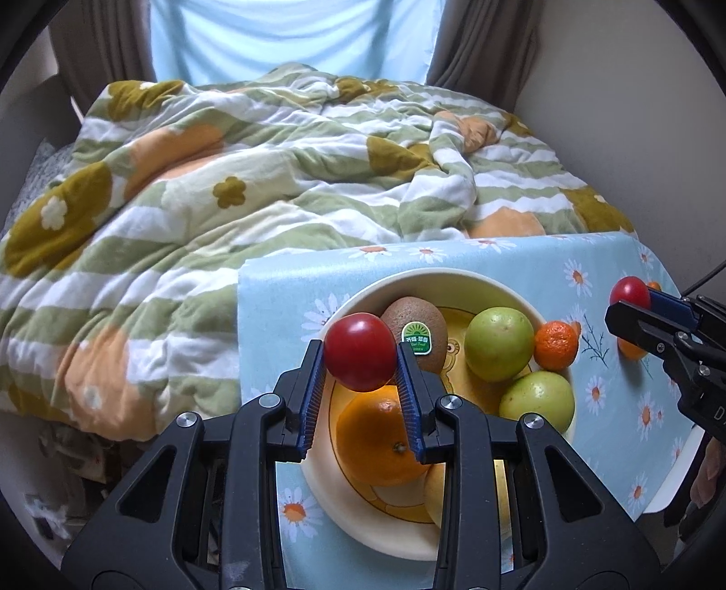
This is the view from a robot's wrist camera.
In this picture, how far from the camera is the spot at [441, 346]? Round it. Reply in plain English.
Approximately 6 inches.
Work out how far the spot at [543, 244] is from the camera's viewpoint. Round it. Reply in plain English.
11 inches or so.
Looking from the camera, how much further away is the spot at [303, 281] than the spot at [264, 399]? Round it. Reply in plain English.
Estimated 6 inches.
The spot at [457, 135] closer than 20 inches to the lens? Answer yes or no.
no
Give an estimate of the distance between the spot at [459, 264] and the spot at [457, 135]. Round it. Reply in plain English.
Straight line: 22 inches.
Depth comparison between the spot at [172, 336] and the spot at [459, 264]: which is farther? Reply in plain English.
It would be the spot at [172, 336].
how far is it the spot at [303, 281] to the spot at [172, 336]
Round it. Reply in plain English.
Around 10 inches, point to point.
